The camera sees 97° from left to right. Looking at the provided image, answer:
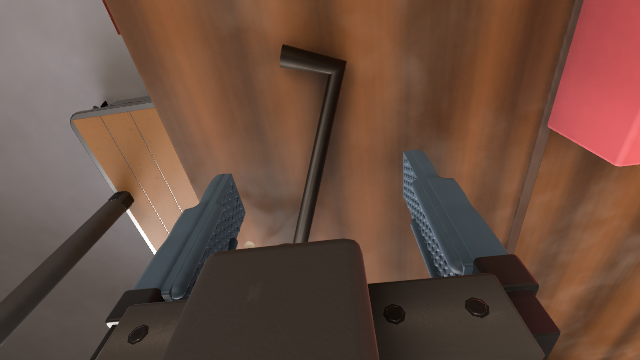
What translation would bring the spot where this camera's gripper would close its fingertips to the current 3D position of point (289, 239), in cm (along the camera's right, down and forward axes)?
(-2.0, 3.9, 3.9)

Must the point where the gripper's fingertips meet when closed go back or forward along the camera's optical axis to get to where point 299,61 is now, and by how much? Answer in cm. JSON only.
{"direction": "back", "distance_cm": 3.2}

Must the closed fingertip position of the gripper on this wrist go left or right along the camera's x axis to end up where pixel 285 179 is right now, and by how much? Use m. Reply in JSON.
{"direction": "left", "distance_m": 0.020}

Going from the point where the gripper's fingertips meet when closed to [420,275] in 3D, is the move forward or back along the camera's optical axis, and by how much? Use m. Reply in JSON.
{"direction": "forward", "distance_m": 0.057}

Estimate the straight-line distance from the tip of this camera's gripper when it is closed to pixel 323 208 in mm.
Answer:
29

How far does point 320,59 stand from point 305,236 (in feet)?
0.347

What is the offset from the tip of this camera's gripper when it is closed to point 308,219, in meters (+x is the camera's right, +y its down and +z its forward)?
(-0.007, 0.022, 0.017)

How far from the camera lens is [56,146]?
1.032m

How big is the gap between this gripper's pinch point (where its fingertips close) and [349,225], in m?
0.047

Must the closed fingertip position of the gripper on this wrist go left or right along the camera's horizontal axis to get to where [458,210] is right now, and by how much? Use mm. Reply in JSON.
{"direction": "right", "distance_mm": 50}

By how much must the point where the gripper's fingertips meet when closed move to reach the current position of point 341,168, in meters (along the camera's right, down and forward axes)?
(0.013, -0.009, 0.008)

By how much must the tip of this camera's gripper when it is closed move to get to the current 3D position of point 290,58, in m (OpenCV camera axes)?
(-0.012, -0.055, -0.033)

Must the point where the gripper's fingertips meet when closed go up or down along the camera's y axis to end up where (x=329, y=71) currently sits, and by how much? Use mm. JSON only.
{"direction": "up", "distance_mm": 51}

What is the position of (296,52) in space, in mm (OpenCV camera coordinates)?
(-10, -56, 125)

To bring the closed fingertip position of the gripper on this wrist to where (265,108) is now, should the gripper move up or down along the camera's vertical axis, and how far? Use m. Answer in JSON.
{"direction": "up", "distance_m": 0.039}

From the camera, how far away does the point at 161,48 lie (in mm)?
133

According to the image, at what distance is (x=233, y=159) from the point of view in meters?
0.164

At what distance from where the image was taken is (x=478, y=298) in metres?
0.064
